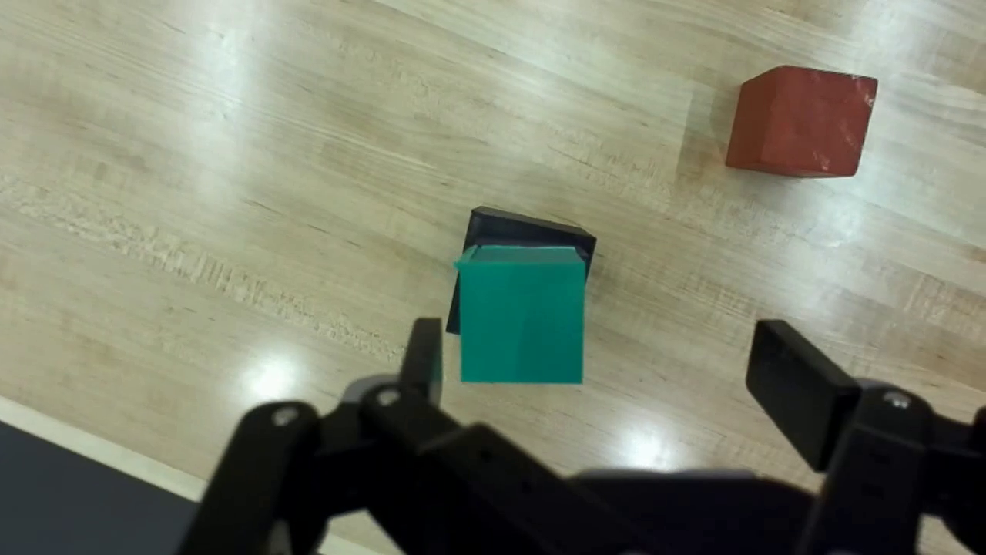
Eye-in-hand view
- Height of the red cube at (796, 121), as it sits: 5cm.
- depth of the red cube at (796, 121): 29cm.
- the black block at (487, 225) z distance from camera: 29cm.
